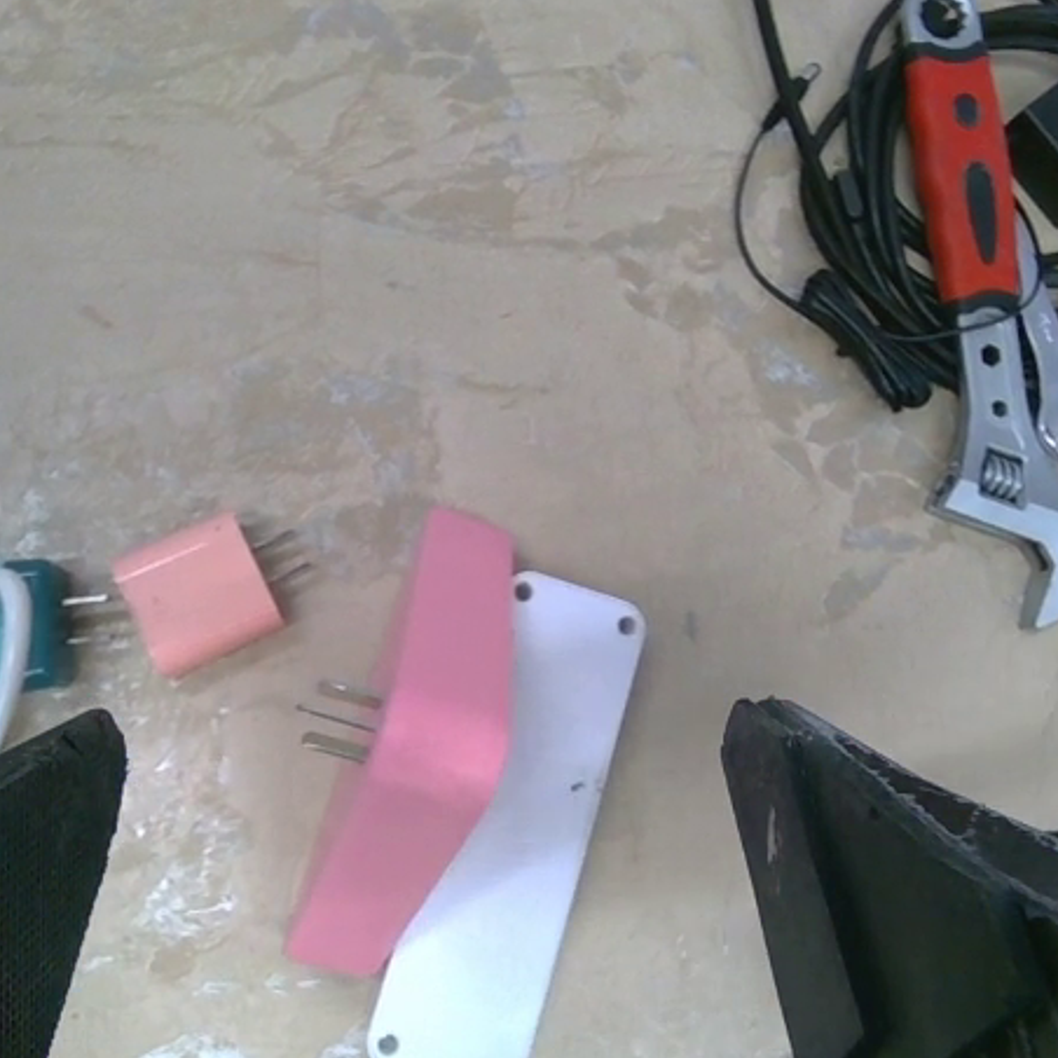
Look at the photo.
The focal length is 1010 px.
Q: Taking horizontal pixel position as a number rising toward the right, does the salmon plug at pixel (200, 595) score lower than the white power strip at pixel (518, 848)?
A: Yes.
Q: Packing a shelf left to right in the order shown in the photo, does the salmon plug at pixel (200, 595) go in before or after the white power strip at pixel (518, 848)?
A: Before.
